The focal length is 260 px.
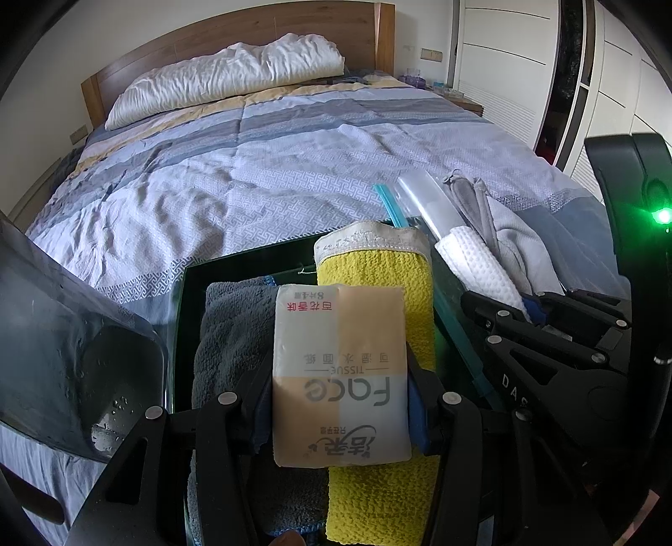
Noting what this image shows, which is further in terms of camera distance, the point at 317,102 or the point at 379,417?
the point at 317,102

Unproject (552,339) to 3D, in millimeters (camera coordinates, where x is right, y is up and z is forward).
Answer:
(100, -25, 89)

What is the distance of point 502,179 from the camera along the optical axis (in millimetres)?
327

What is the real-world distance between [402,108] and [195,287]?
67.3 cm

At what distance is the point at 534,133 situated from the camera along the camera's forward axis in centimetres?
89.5

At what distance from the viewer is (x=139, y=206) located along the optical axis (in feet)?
1.00

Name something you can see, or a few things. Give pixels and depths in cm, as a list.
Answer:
- dark grey towel (230,337): 12.8 cm
- bed (273,167): 33.8 cm
- yellow towel (379,272): 15.9 cm
- dark box (185,294): 17.9 cm
- white pillow (226,75): 68.1 cm

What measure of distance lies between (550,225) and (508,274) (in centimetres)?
19.4

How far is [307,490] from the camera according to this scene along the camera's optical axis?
0.310ft

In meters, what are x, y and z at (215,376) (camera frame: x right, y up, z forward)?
(-0.061, -0.045, 0.116)

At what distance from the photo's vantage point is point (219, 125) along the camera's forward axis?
55.8 centimetres

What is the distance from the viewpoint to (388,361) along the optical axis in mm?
94

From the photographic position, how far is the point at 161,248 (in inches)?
9.63

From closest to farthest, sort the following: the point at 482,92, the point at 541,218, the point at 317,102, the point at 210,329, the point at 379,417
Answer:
1. the point at 379,417
2. the point at 210,329
3. the point at 541,218
4. the point at 317,102
5. the point at 482,92

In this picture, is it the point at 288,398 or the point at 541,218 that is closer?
the point at 288,398

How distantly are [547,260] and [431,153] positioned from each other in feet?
0.94

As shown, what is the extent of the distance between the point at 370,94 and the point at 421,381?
2.969 feet

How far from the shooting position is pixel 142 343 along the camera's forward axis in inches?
6.80
